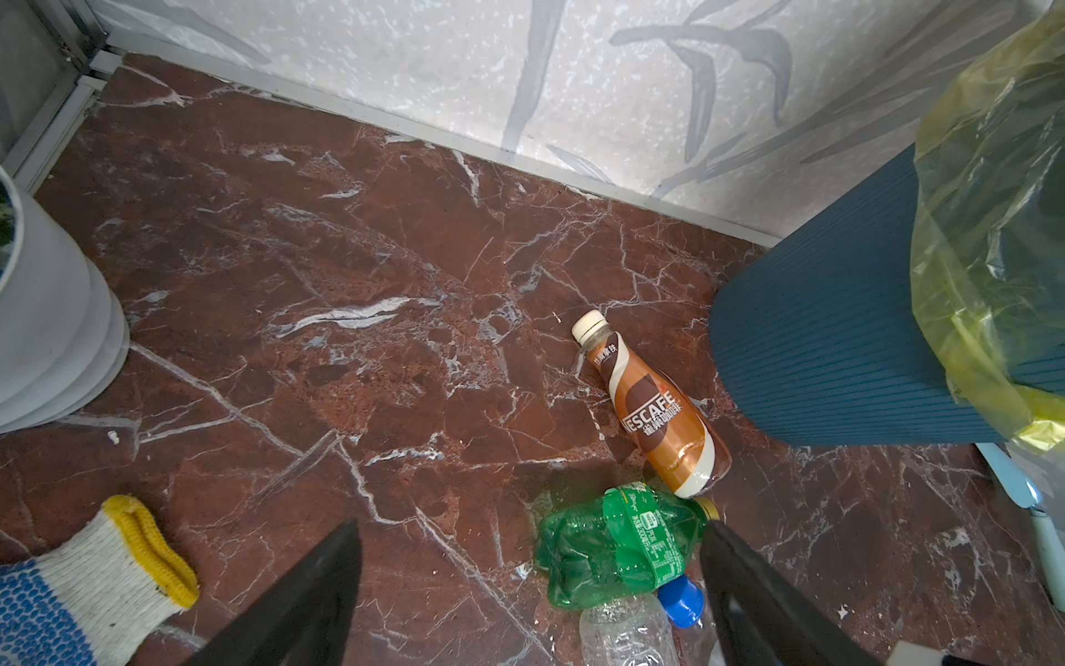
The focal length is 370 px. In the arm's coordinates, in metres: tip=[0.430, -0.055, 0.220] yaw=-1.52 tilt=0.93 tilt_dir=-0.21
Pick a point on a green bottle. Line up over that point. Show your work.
Green bottle: at (619, 544)
Where the gripper would land: (434, 523)
Error right in the image ~ 0.131 m
Error up in the image ~ -0.014 m
Image right, in the arm's axes = (cos(yaw), sin(yaw)) = (cos(-1.52), sin(-1.52)) = (0.051, -0.999)
Image up, in the arm's axes = (-sin(yaw), cos(yaw)) = (0.999, 0.051)
Move = error right * image right + error up * image up = 0.131 * (0.051, -0.999) + (-0.014) * (0.999, 0.051) = (-0.007, -0.132) m
Target = tip + move = (0.430, -0.055) + (-0.007, -0.132) = (0.423, -0.187) m
Distance to move = sqrt((-0.007)**2 + (-0.132)**2) = 0.132 m
Lined up to begin with (within 0.02 m)? 0.132 >= 0.02, so no
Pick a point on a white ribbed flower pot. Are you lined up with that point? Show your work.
White ribbed flower pot: at (86, 322)
Where the gripper would land: (434, 523)
Error right in the image ~ -0.196 m
Error up in the image ~ 0.094 m
Image right, in the arm's axes = (cos(yaw), sin(yaw)) = (cos(-1.52), sin(-1.52)) = (0.051, -0.999)
Image up, in the arm's axes = (-sin(yaw), cos(yaw)) = (0.999, 0.051)
Move = error right * image right + error up * image up = -0.196 * (0.051, -0.999) + 0.094 * (0.999, 0.051) = (0.084, 0.201) m
Target = tip + move = (0.430, -0.055) + (0.084, 0.201) = (0.514, 0.146) m
Distance to move = sqrt(0.084**2 + 0.201**2) = 0.218 m
Lined up (within 0.02 m)? 0.218 >= 0.02, so no
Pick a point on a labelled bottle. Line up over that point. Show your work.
Labelled bottle: at (667, 426)
Where the gripper would land: (434, 523)
Error right in the image ~ 0.173 m
Error up in the image ~ 0.065 m
Image right, in the arm's axes = (cos(yaw), sin(yaw)) = (cos(-1.52), sin(-1.52)) = (0.051, -0.999)
Image up, in the arm's axes = (-sin(yaw), cos(yaw)) = (0.999, 0.051)
Move = error right * image right + error up * image up = 0.173 * (0.051, -0.999) + 0.065 * (0.999, 0.051) = (0.074, -0.170) m
Target = tip + move = (0.430, -0.055) + (0.074, -0.170) = (0.504, -0.225) m
Distance to move = sqrt(0.074**2 + (-0.170)**2) = 0.185 m
Lined up to begin with (within 0.02 m)? 0.185 >= 0.02, so no
